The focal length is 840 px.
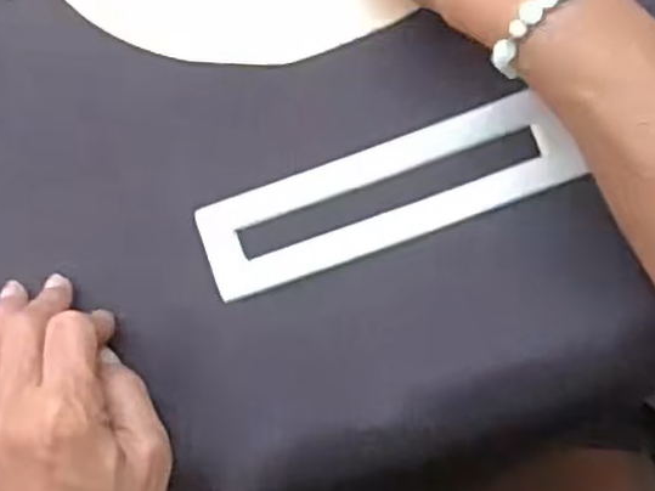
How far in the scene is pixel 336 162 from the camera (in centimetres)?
36.6

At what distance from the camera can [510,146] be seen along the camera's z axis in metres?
0.36

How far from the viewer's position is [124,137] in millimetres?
373

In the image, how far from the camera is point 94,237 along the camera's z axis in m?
0.37

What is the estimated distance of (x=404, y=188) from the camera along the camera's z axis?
1.187 feet

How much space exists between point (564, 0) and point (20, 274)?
245 millimetres

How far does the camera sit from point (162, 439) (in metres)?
0.32

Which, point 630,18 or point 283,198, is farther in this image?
point 283,198

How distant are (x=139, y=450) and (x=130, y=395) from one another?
23mm

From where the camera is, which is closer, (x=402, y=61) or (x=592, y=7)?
(x=592, y=7)

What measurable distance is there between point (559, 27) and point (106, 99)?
196 millimetres

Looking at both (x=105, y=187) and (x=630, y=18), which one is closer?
(x=630, y=18)

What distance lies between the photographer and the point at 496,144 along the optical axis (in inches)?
14.14

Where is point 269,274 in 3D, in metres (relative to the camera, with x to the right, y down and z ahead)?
(-0.025, 0.012, 0.356)

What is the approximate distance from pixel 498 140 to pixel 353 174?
6.3 centimetres

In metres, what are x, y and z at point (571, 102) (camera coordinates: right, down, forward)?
(0.088, -0.051, 0.306)

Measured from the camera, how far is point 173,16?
14.87 inches

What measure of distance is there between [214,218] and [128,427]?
0.310 ft

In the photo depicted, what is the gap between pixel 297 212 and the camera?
36.1 centimetres

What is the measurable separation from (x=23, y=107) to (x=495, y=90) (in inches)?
8.17

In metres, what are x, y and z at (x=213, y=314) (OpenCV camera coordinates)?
(-0.049, 0.029, 0.358)
